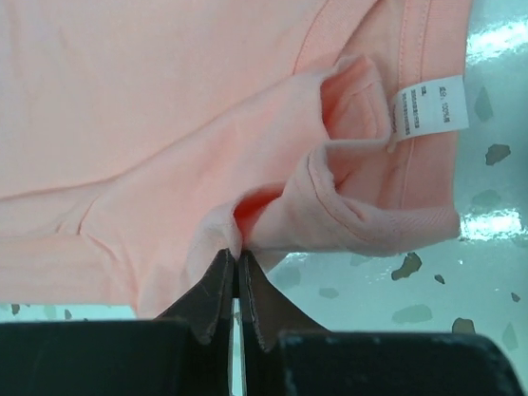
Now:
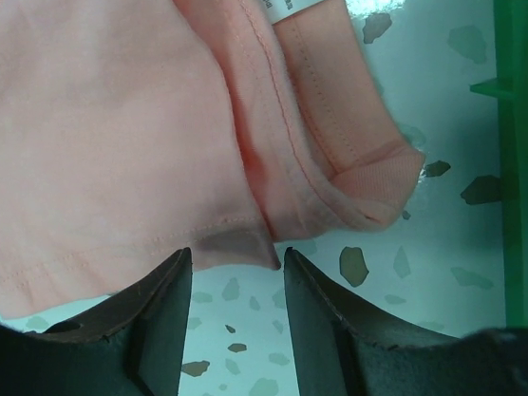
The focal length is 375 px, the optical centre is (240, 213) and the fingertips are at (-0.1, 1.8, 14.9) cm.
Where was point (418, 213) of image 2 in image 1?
[527, 297]
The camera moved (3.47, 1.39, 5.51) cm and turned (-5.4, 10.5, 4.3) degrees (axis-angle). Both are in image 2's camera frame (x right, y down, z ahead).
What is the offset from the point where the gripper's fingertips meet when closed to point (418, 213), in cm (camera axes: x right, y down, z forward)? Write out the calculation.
In image 1: (527, 297)
Lens distortion: small
With the camera's turn undone = (527, 297) rotated by (5.4, -10.5, -4.3) degrees = (431, 237)
Parallax in y = 237 − 213 = 24 px
Pixels from centre = 237 − 213 = 24 px
Depth = (focal length × move down − pixels from centre × move ahead) ÷ parallax = (375 × 1.39 − 24 × 5.51) ÷ 24 = (521.25 − 132.24) ÷ 24 = 389.01 ÷ 24 = 16.2 cm
Right of the camera = (x − centre x) × depth ÷ focal length = (418 − 240) × 16.2 ÷ 375 = 7.7 cm
Down from the camera = (y − centre y) × depth ÷ focal length = (213 − 213) × 16.2 ÷ 375 = 0.0 cm
From the fingertips = (right, down, depth) − fingertips = (7.7, 0.0, 16.2) − (-0.1, 1.8, 14.9) = (7.8, -1.8, 1.3) cm
If I closed now, would that point be between the fingertips? no
